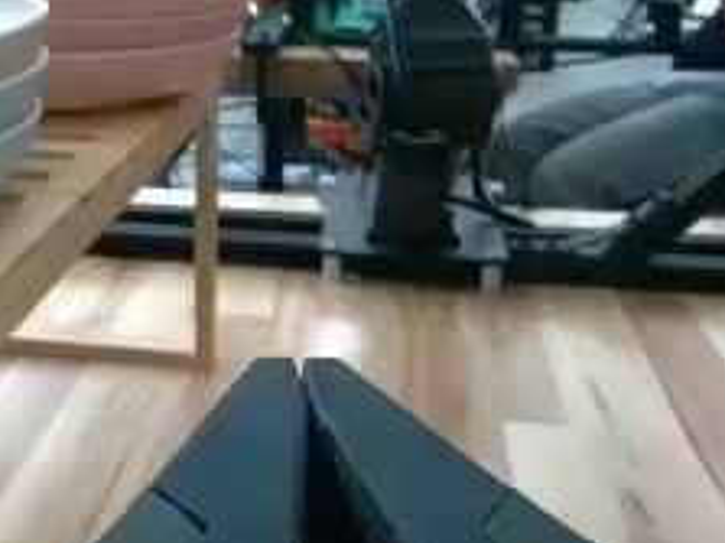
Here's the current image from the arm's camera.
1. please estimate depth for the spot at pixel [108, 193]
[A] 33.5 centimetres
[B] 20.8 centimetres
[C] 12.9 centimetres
A
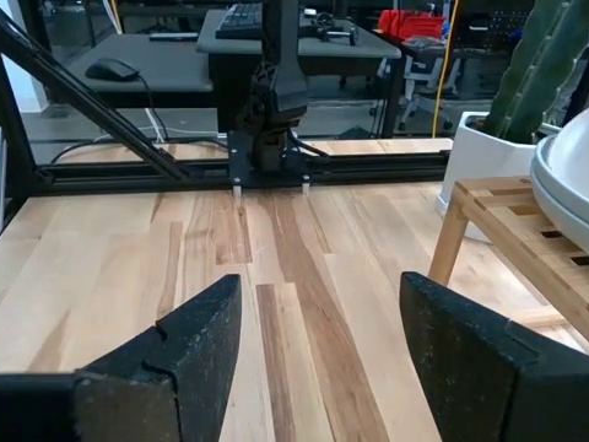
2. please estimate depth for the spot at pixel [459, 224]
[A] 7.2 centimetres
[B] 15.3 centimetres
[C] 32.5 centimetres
C
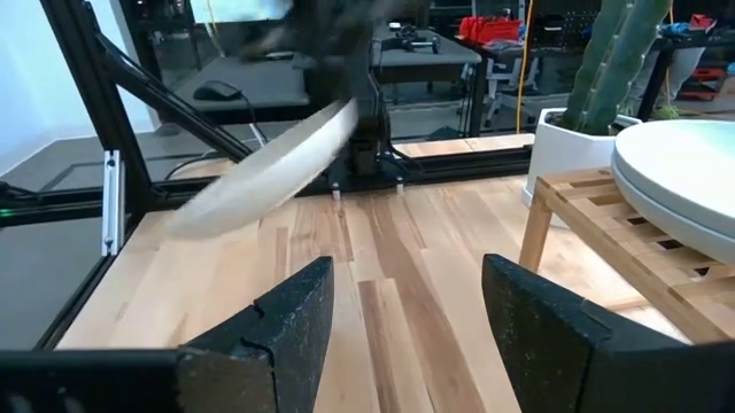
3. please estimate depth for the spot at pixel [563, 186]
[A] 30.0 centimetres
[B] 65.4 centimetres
A
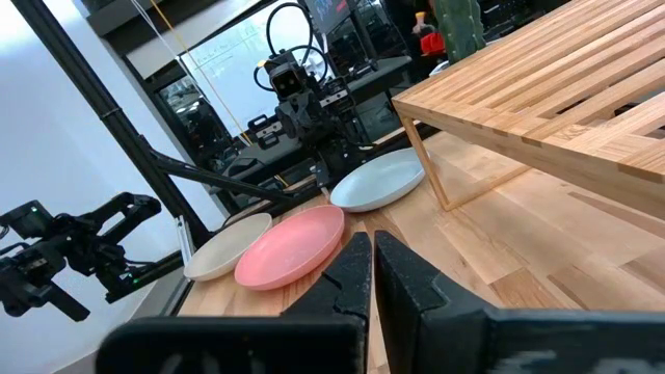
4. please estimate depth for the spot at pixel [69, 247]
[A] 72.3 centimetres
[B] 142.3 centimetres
A
